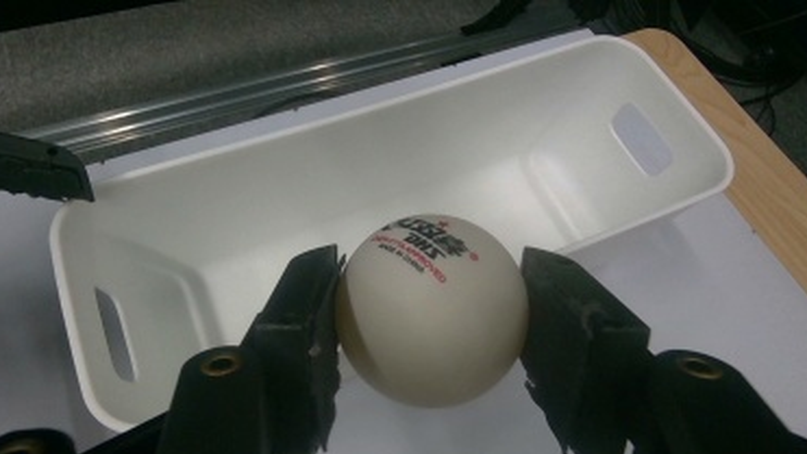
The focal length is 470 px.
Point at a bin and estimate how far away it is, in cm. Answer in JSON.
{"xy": [249, 196], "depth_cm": 22.5}
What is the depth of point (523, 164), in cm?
31.2
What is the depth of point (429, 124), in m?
0.236
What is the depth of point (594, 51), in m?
0.238
